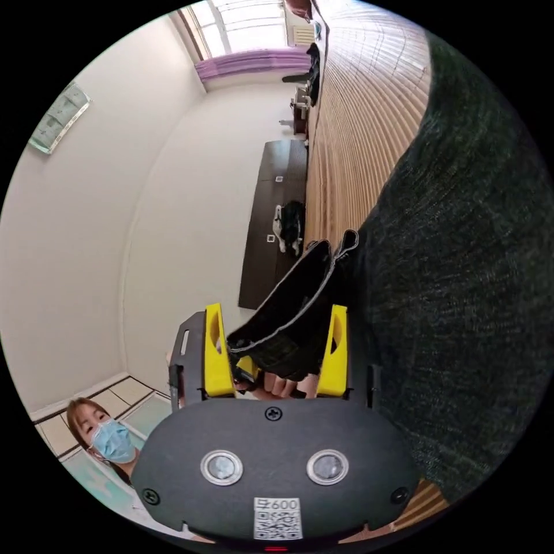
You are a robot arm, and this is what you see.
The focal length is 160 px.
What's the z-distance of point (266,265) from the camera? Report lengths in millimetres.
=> 1846 millimetres.
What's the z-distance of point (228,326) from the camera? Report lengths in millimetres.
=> 1947 millimetres.
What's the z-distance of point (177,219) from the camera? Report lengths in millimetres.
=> 1955 millimetres.
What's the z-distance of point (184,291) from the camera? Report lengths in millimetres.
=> 1987 millimetres.
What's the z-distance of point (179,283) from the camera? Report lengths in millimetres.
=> 1986 millimetres.
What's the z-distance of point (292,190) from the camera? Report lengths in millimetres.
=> 1768 millimetres.
